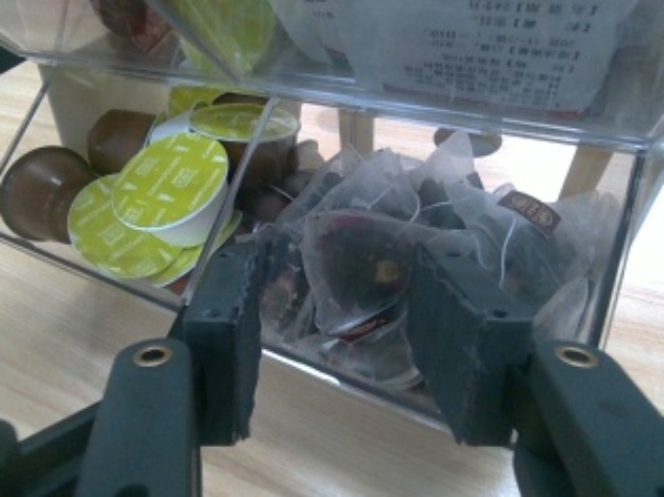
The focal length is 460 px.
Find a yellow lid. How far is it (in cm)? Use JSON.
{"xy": [127, 253], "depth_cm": 20.7}
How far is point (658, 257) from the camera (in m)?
0.250
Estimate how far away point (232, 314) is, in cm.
7.5
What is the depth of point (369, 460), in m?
0.198
